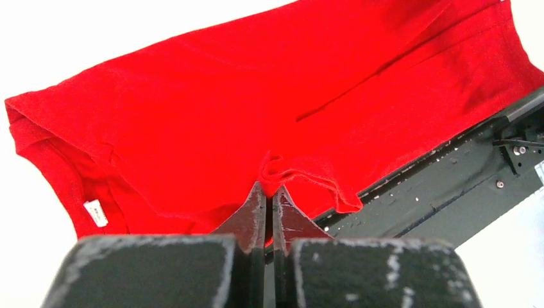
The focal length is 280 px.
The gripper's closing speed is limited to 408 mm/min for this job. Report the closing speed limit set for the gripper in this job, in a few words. 408 mm/min
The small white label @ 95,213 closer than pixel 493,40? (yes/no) yes
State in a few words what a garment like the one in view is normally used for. Being worn as clothing.
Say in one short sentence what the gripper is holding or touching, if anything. The gripper is pinching a fold of red fabric between its fingertips.
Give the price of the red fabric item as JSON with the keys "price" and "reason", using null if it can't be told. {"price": null, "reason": "The photo doesn't show what the item cost."}
